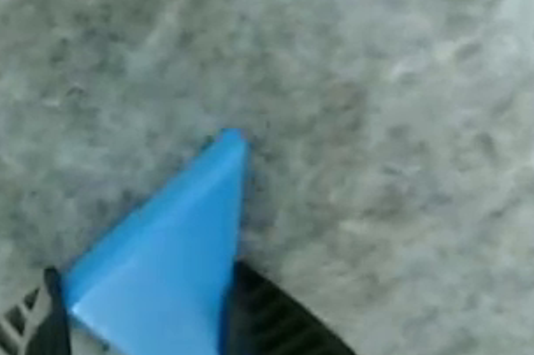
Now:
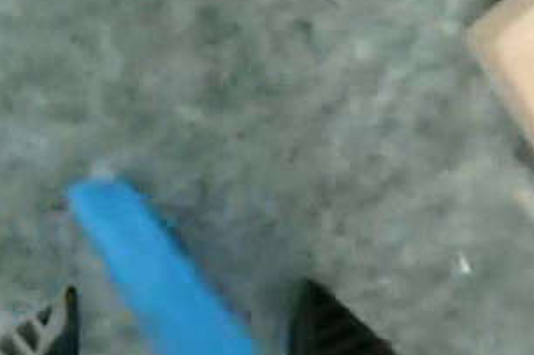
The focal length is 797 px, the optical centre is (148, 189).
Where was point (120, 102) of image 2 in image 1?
[305, 210]
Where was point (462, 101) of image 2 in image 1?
out of view
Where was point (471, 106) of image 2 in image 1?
out of view
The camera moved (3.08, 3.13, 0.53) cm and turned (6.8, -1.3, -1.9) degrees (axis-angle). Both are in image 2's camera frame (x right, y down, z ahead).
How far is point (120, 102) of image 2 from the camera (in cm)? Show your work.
In image 1: (305, 210)
Lens distortion: small
Without the rotation = (305, 210) rotated by (-6.8, 1.3, 1.9) degrees = (323, 311)
Disparity in y = 311 - 102 = 209 px
Pixels from centre = 311 - 189 = 122 px
Depth = (focal length × move down - pixels from centre × move ahead) / disparity = (797 × 3.13 - 122 × 0.53) / 209 = (2494.61 - 64.66) / 209 = 2429.95 / 209 = 11.6 cm
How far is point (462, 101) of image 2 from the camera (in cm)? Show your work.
In image 1: out of view, so can't triangulate
Depth by eye ≈ 11.6 cm
